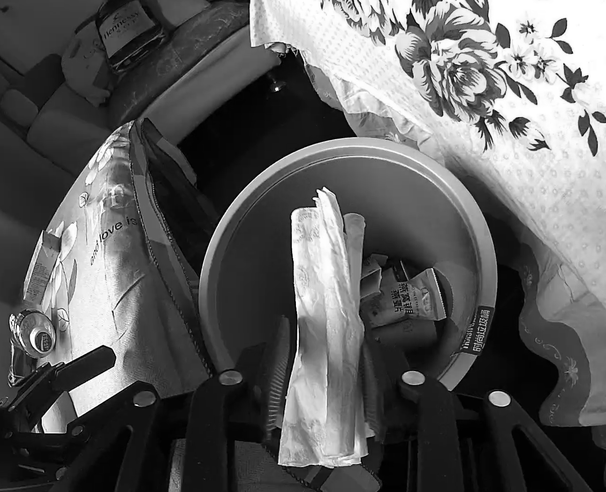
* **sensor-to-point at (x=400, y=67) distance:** 24.2cm
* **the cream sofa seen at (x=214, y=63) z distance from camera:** 81.1cm
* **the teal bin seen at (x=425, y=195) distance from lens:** 22.0cm
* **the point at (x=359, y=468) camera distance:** 18.8cm
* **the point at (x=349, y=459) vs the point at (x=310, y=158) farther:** The point at (x=310, y=158)
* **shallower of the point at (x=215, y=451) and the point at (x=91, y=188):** The point at (x=215, y=451)
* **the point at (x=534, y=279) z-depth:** 27.6cm
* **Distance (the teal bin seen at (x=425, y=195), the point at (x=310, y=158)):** 10.6cm
